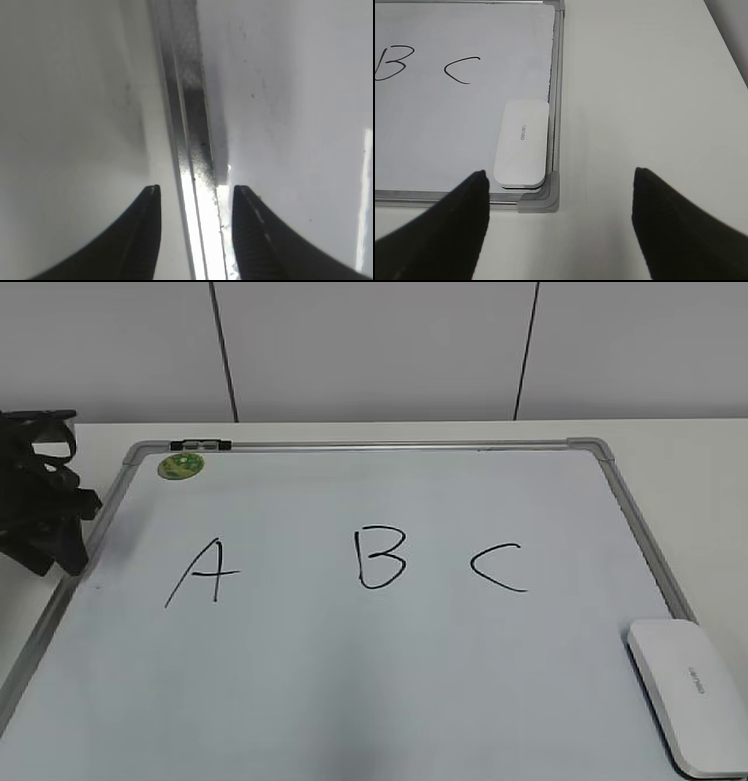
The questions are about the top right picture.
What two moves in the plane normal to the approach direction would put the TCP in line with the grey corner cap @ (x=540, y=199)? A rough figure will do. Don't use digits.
Two centimetres to the left, fourteen centimetres down.
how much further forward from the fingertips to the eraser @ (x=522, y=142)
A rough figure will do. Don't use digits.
Twenty-two centimetres.
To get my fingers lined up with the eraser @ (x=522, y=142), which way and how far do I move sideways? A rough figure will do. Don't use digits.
Four centimetres to the left.
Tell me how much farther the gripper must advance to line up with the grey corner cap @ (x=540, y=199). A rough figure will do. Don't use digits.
Seventeen centimetres.
